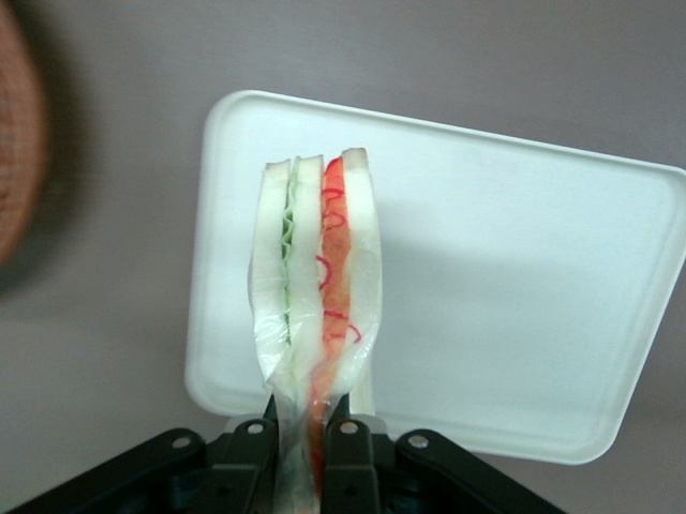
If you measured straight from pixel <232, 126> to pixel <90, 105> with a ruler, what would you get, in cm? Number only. 10.5
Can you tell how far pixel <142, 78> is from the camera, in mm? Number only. 301
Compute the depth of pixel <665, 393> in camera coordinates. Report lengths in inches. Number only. 14.4
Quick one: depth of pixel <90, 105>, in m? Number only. 0.305
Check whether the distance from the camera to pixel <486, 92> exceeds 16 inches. No.
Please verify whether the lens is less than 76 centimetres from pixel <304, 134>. Yes.
